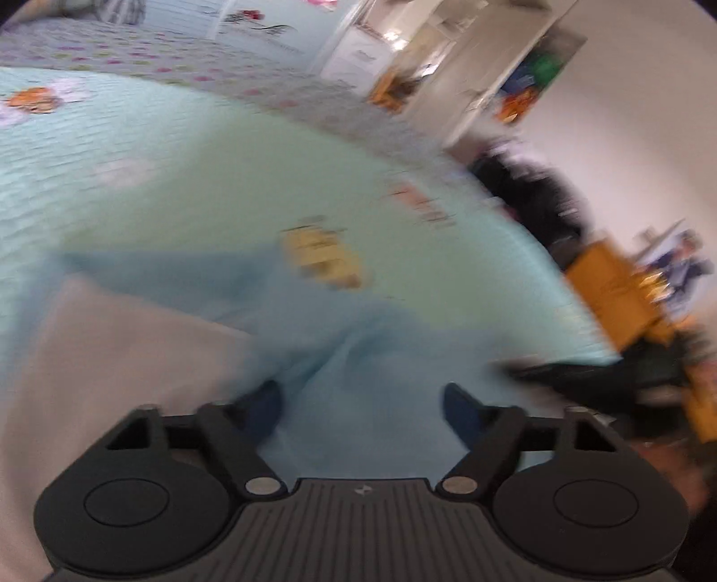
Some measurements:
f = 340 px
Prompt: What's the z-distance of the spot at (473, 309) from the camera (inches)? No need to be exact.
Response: approx. 13 inches

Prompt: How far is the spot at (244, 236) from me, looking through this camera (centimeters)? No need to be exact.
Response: approx. 21 centimeters

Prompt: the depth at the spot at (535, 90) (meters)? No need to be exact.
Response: approx. 1.89 meters

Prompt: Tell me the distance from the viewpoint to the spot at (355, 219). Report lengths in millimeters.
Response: approx. 319 millimeters

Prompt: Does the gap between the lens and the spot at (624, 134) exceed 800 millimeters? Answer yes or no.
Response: yes

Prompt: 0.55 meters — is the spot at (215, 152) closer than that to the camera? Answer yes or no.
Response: yes

